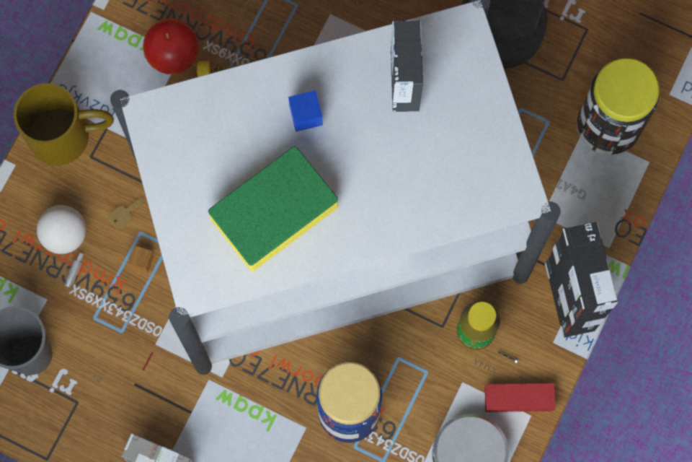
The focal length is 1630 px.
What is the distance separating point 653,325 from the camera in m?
2.716

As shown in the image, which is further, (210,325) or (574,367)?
(574,367)

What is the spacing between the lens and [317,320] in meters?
1.887

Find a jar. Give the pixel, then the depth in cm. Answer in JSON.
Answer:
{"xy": [618, 106], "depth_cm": 182.3}

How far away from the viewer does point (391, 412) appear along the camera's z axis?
1876 mm

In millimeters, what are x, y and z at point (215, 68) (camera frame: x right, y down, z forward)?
(-156, -194, 1957)

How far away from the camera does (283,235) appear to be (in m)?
1.595

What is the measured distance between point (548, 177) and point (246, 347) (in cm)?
41.2

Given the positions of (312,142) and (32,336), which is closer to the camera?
(312,142)

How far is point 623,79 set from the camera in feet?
6.007

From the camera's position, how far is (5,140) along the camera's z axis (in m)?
2.795

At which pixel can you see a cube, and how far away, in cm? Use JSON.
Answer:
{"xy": [305, 110], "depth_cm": 163.0}

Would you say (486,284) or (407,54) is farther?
(486,284)

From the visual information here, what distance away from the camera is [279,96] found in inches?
65.50

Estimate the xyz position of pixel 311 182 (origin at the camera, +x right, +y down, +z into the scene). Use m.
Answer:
(-0.034, -0.048, 1.609)

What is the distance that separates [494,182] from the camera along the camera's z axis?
1.641 metres

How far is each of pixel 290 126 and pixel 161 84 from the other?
36.6 cm

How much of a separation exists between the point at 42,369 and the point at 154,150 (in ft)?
1.198

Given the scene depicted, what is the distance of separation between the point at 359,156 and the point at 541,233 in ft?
0.680
